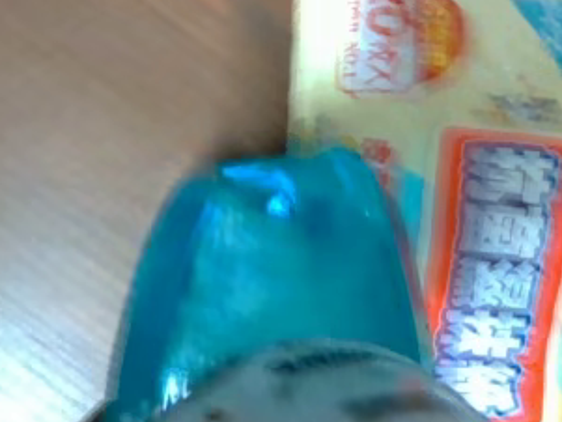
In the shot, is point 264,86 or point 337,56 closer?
point 337,56

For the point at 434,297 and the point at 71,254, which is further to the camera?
the point at 71,254

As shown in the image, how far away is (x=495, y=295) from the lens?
0.554 ft

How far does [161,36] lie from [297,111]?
53mm

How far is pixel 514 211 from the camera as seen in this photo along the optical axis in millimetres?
167

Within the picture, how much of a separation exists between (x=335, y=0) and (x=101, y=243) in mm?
102

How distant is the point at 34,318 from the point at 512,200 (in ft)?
0.477

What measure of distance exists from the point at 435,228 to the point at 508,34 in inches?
2.28

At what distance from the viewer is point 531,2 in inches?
6.77

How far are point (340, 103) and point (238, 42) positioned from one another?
0.048 metres

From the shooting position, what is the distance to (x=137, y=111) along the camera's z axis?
0.191 meters

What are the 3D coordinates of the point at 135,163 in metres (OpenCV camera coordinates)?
(-0.046, -0.015, 0.191)

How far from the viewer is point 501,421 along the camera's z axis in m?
0.171

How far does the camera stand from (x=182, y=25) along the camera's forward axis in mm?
193

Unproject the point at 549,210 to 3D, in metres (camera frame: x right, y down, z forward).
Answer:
(0.074, 0.000, 0.168)

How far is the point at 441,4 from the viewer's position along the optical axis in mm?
173

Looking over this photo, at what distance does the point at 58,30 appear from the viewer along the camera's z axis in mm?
186

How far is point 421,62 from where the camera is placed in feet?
0.553

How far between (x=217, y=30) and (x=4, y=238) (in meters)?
0.093

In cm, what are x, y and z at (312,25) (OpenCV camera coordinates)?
(0.9, -5.4, 17.8)

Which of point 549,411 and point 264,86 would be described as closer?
point 549,411
